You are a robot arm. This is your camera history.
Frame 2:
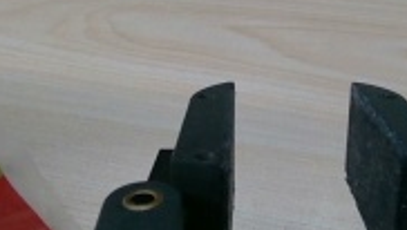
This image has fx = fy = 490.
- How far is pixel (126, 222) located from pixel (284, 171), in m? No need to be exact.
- About 0.13 m.
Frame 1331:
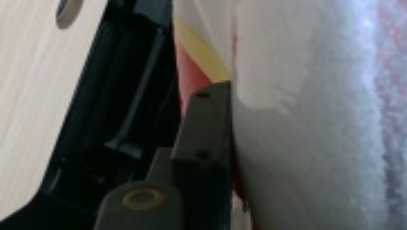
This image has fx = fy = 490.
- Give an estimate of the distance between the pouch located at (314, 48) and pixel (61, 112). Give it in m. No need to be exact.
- About 0.55 m.
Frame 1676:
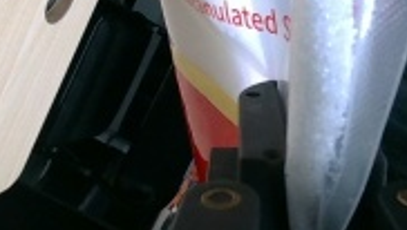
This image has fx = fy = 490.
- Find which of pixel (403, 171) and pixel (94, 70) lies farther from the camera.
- Pixel (403, 171).
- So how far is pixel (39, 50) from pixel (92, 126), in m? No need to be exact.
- About 0.99 m.
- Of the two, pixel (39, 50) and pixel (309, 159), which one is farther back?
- Pixel (39, 50).
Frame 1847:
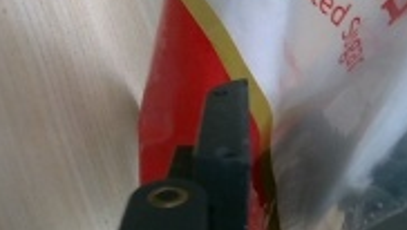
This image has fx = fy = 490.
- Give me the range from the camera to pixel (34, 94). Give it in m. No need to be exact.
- About 0.17 m.
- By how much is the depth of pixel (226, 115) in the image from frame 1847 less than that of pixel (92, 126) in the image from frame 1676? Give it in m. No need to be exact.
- 1.40 m.
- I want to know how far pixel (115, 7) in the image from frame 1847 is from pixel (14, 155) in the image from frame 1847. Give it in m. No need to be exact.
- About 0.07 m.
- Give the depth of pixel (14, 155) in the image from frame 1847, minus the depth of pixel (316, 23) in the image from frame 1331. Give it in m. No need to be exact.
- 0.10 m.
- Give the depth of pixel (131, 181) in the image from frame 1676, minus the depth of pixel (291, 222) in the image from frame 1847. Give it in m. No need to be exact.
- 1.31 m.
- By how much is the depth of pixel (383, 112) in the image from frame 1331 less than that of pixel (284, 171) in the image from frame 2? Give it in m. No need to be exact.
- 0.13 m.
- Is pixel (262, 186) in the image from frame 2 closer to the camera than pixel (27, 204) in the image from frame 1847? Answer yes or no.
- No.
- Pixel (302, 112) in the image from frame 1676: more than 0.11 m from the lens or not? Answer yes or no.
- No.
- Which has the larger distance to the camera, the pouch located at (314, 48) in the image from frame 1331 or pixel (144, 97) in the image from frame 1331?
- Pixel (144, 97) in the image from frame 1331.
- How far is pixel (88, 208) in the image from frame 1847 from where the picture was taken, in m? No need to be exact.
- About 0.18 m.
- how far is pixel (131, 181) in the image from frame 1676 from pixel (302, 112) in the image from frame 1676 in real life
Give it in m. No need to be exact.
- About 1.35 m.
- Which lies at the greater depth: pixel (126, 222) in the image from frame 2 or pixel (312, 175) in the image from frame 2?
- Pixel (312, 175) in the image from frame 2.
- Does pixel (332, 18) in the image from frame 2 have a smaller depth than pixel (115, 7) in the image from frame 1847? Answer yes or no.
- No.
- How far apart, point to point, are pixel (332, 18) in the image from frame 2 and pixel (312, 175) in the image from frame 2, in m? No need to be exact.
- About 0.10 m.
